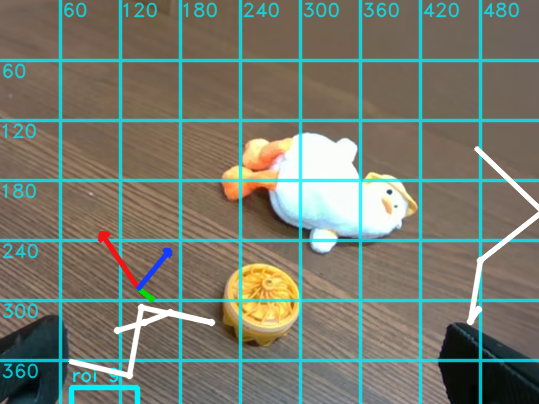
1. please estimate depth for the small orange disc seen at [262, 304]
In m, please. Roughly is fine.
0.25
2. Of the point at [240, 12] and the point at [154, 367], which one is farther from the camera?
point at [240, 12]
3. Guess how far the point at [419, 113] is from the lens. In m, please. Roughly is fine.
0.58
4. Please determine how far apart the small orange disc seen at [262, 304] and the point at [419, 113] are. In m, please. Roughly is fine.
0.45
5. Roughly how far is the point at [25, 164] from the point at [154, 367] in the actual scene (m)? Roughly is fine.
0.21
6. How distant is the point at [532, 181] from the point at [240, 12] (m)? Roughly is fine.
0.49
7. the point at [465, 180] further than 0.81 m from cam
no
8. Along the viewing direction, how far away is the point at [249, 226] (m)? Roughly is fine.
0.33
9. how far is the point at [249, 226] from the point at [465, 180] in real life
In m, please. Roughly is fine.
0.32
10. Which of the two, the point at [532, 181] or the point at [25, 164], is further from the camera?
point at [532, 181]
